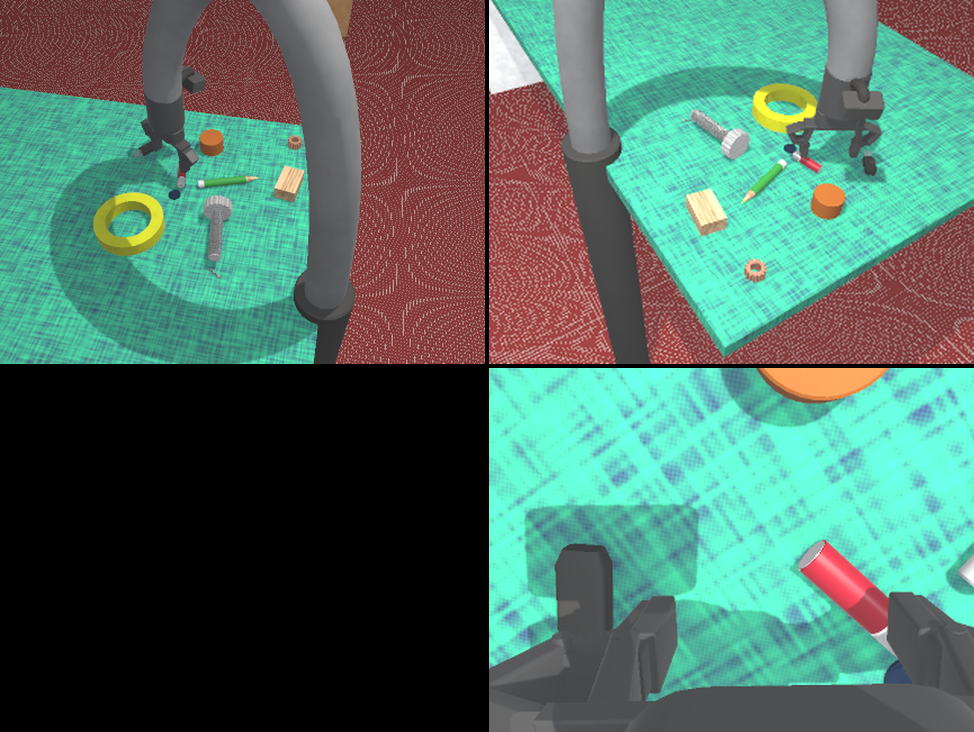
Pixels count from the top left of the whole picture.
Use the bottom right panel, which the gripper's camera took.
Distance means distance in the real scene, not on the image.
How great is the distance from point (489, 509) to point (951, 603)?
0.579 feet

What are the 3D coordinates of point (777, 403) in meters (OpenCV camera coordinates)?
(0.016, -0.050, 0.146)

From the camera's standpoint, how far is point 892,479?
150mm

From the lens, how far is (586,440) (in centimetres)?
15.7

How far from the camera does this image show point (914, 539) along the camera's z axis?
0.155 metres

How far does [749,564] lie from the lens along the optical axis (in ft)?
0.539

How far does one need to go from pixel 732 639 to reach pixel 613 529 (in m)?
0.062

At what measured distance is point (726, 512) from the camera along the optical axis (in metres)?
0.159

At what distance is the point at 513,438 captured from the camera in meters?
0.159

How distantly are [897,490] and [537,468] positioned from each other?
0.425 feet

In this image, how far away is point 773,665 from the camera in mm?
175

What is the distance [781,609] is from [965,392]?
100 mm

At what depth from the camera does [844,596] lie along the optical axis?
15.0 cm

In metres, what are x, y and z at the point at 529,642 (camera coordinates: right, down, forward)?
(-0.081, 0.037, 0.183)
